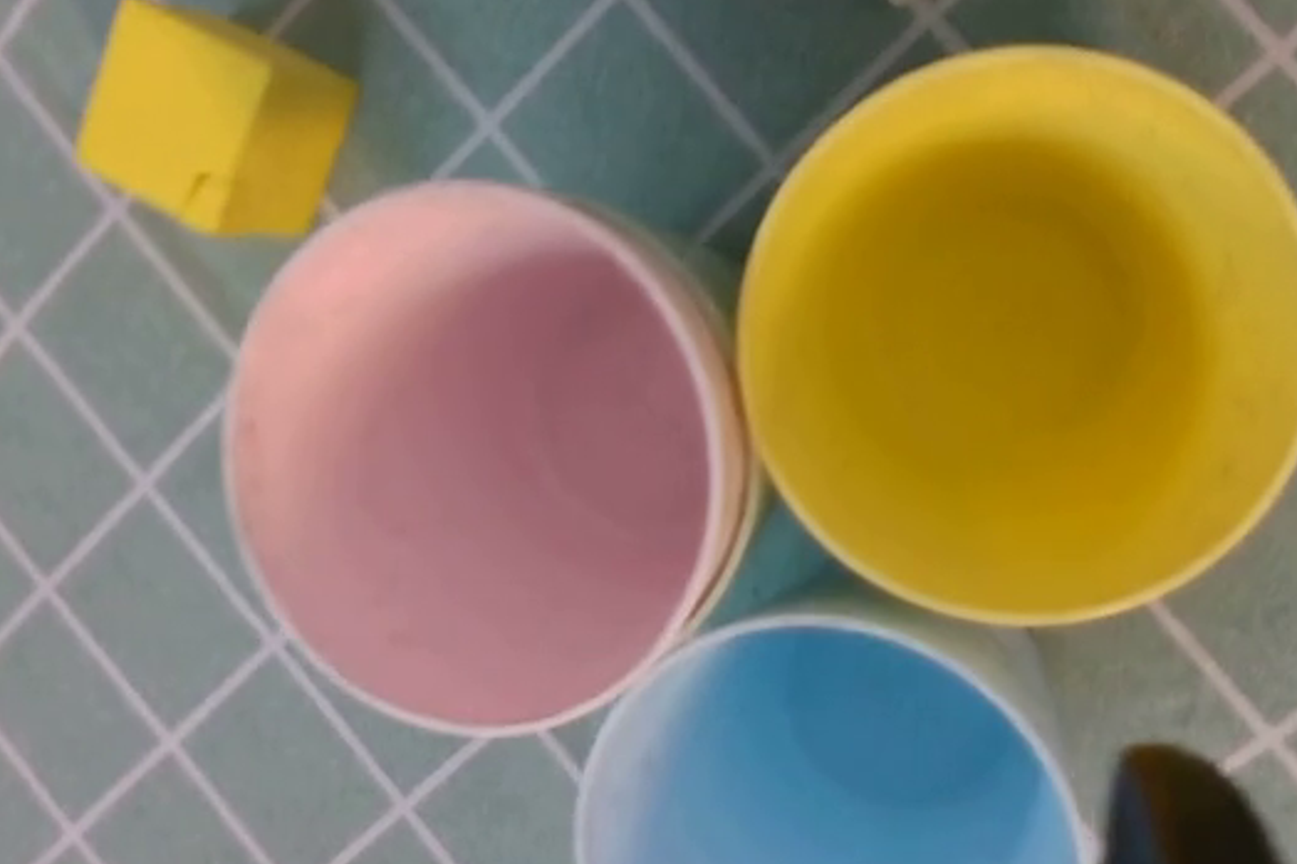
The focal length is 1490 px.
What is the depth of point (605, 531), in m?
0.288
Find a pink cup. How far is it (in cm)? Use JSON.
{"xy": [476, 446], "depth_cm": 27.2}
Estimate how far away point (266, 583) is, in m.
0.221
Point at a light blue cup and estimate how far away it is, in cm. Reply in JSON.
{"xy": [835, 833], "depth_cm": 28.4}
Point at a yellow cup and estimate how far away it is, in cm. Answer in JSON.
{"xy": [1030, 320], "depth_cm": 28.0}
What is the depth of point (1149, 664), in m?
0.305
